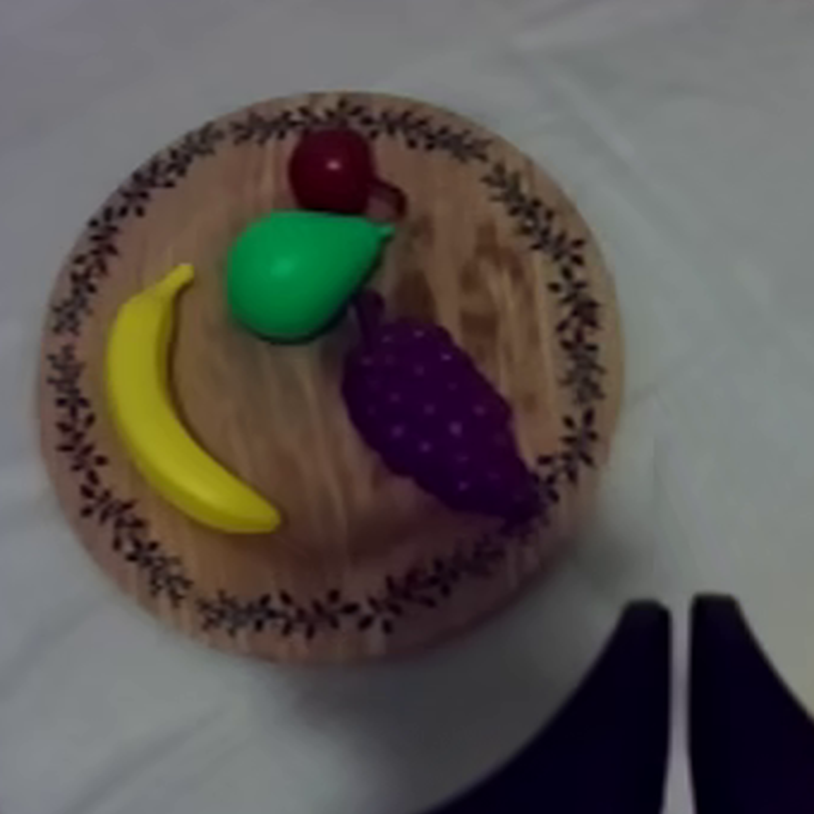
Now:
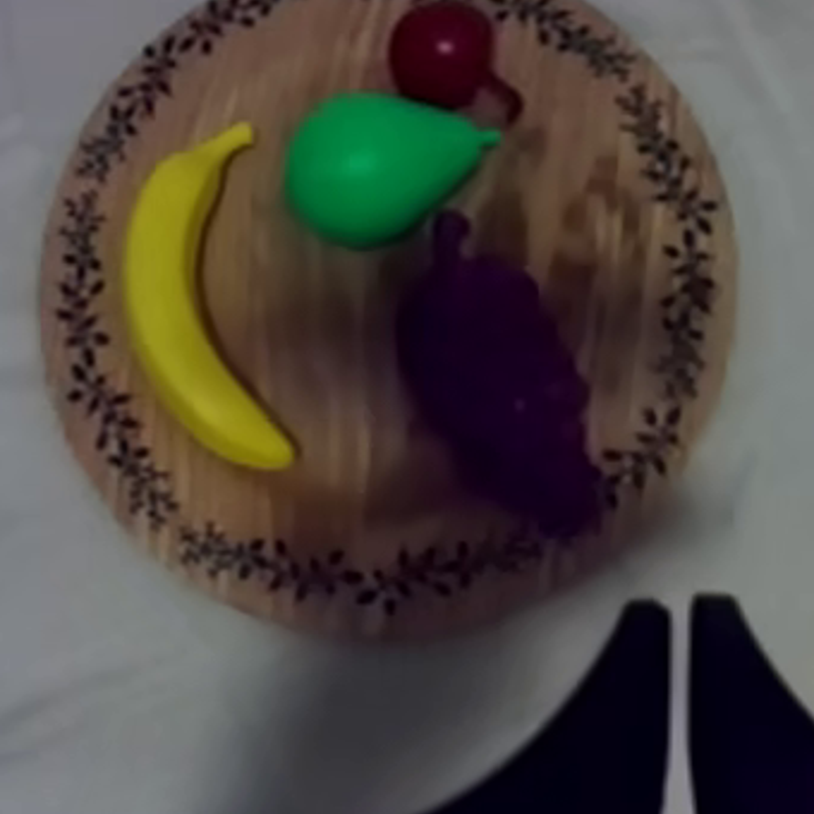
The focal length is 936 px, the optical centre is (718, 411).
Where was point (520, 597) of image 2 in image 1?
[495, 593]
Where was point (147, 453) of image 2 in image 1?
[157, 545]
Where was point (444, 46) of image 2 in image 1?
[333, 164]
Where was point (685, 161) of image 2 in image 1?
[550, 212]
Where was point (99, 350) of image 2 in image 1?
[100, 470]
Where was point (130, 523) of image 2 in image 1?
[153, 606]
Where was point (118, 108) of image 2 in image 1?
[77, 273]
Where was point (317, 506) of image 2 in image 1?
[309, 556]
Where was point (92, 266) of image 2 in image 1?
[81, 404]
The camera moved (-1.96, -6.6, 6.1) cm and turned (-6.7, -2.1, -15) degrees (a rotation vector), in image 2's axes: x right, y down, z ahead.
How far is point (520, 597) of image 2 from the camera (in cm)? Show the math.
Same point in image 1: (495, 593)
Lens distortion: small
With the camera's turn undone = (495, 593) rotated by (6.7, 2.1, 15) degrees = (509, 424)
Shift in y = 424 − 597 = -173 px
Pixels from centre = 424 − 411 = 13 px
Depth = (focal length × move down − pixels from centre × move ahead) ÷ shift = (936 × (-6.6) − 13 × 6.1) ÷ (-173) = (-6177.6 − 79.3) ÷ (-173) = -6256.9 ÷ (-173) = 36.2 cm
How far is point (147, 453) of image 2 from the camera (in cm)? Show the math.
Same point in image 1: (157, 545)
Lens distortion: too large to triangulate
Depth ≈ 32.0 cm
